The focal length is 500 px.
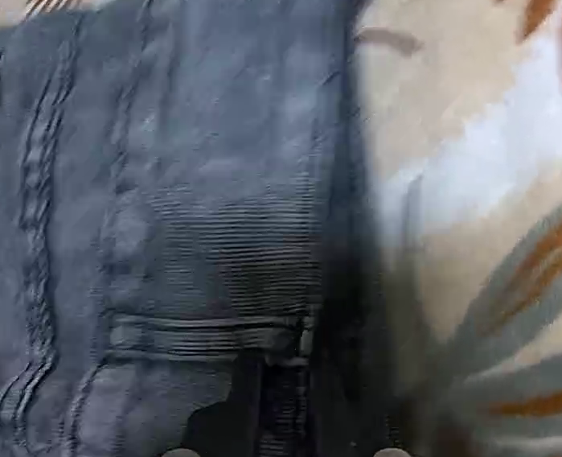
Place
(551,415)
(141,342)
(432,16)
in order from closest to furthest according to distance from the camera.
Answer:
(551,415) → (141,342) → (432,16)

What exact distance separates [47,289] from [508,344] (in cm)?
14.9

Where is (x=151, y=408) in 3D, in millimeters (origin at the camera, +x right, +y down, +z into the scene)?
(-37, 52, 134)

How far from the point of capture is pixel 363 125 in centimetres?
17.9

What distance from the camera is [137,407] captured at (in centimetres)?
13.5

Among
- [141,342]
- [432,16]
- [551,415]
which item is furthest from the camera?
[432,16]

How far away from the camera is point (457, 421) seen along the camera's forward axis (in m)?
0.129

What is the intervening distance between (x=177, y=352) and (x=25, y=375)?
0.062 meters

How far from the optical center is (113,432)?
5.27 inches

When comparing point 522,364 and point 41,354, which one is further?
point 41,354

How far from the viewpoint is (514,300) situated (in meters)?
0.133

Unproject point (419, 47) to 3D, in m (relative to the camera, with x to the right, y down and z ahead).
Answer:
(0.054, -0.071, 0.181)

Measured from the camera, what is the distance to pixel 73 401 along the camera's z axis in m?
0.142

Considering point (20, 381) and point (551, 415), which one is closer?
point (551, 415)

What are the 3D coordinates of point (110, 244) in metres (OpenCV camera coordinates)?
(-0.055, 0.005, 0.153)

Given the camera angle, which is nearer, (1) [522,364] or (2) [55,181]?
(1) [522,364]

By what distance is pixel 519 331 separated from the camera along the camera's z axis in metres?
0.130

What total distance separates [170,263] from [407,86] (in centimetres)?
10.7

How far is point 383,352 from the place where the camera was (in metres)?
0.143

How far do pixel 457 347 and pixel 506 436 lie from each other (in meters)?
0.031

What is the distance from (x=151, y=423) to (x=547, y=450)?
11.4 cm

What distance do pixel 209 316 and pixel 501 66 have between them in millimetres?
133

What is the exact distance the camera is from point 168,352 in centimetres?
13.9
